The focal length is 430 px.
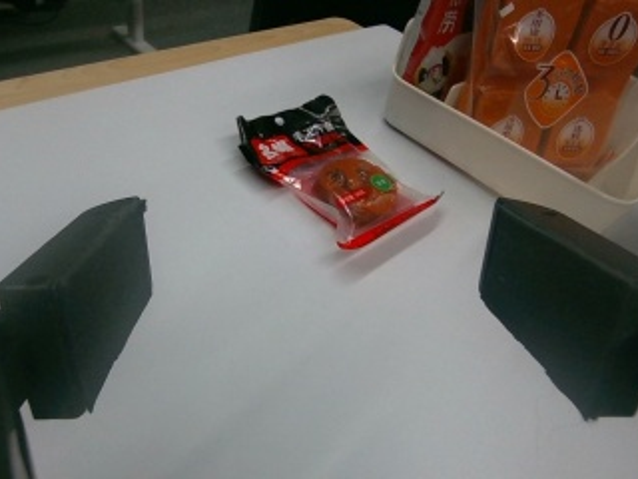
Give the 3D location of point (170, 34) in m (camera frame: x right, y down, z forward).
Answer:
(-0.669, -0.920, 1.900)

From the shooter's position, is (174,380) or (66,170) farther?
(66,170)

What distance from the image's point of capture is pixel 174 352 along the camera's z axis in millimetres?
221

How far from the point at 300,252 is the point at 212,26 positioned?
83.48 inches

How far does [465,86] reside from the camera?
1.233 feet

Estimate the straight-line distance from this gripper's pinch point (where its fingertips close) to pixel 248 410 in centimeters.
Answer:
13.9

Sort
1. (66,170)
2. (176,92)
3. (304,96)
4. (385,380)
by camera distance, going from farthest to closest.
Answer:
1. (304,96)
2. (176,92)
3. (66,170)
4. (385,380)

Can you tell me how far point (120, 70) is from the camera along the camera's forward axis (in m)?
0.408

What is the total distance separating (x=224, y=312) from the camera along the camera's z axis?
0.801ft

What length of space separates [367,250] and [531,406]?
134 mm

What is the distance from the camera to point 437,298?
292 mm

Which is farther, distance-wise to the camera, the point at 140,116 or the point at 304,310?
the point at 140,116

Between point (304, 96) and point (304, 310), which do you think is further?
point (304, 96)

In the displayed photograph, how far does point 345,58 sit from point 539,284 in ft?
1.599

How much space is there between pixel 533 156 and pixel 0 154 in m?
0.389

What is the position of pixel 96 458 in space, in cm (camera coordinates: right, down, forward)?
(-9.6, 9.4, 17.9)

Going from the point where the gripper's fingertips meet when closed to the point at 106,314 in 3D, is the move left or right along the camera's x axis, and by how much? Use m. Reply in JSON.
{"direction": "left", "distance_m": 0.037}

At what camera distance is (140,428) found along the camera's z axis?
192 millimetres

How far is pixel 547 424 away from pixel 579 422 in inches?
0.87

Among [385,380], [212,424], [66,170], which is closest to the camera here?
[212,424]

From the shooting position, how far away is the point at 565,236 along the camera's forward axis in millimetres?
85

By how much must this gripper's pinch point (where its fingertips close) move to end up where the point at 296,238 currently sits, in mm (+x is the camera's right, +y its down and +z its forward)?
(-13, 4, 191)

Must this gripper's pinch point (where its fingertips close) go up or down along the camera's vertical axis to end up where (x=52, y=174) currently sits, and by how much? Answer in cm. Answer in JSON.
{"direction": "up", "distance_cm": 4.0}

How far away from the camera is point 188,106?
0.375 meters

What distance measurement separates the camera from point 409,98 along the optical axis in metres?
0.393

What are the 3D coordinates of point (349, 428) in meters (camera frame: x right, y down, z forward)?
(0.015, 0.094, 0.217)
